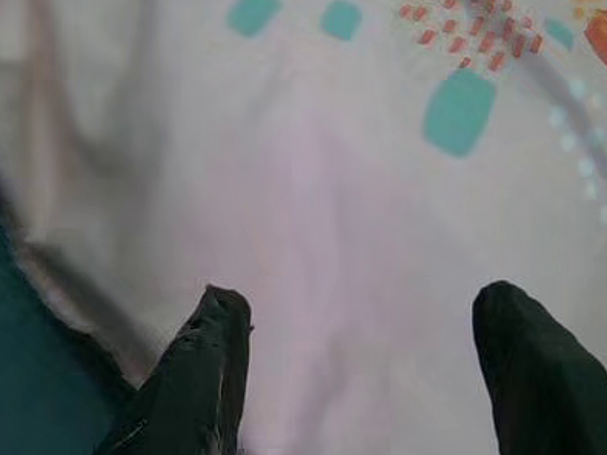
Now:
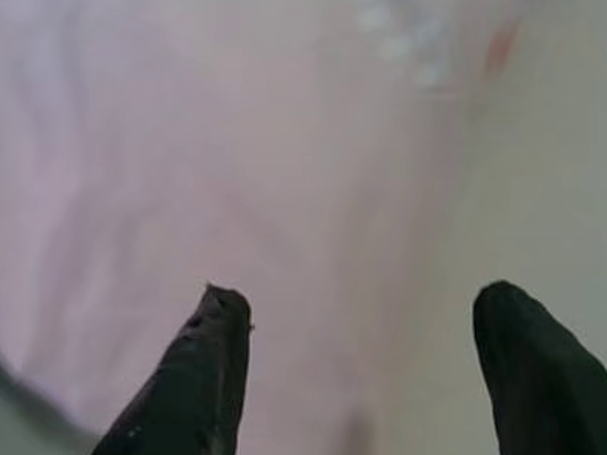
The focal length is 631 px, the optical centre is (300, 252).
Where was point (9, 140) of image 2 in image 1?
[285, 278]
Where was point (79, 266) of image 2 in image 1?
[342, 388]
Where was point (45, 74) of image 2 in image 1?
[322, 228]
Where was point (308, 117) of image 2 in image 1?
[534, 274]
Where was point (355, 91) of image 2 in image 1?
[571, 253]
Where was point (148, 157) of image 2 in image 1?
[406, 302]
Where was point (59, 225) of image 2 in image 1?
[324, 351]
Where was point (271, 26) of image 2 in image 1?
[508, 199]
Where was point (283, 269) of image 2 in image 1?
hidden
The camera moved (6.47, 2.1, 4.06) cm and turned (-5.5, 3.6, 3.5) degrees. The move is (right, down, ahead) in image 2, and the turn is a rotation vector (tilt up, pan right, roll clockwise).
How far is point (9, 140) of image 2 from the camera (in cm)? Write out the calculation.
Match in image 1: (285, 278)
Lens distortion: small
With the camera's turn undone = (285, 278) rotated by (5.5, -3.6, -3.5) degrees = (245, 219)
Disparity in x = 245 - 9 = 236 px
Pixels from centre = 245 - 300 = -55 px
Depth = (focal length × move right - pixels from centre × move ahead) / disparity = (631 × 6.47 - (-55) × 4.06) / 236 = (4082.57 - (-223.3)) / 236 = 4305.87 / 236 = 18.2 cm
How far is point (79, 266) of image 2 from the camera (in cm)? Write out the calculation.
Match in image 1: (342, 388)
Lens distortion: small
With the camera's turn undone = (342, 388) rotated by (5.5, -3.6, -3.5) degrees = (308, 324)
Disparity in x = 308 - 79 = 229 px
Pixels from centre = 308 - 300 = 8 px
Depth = (focal length × move right - pixels from centre × move ahead) / disparity = (631 × 6.47 - 8 × 4.06) / 229 = (4082.57 - 32.48) / 229 = 4050.09 / 229 = 17.7 cm
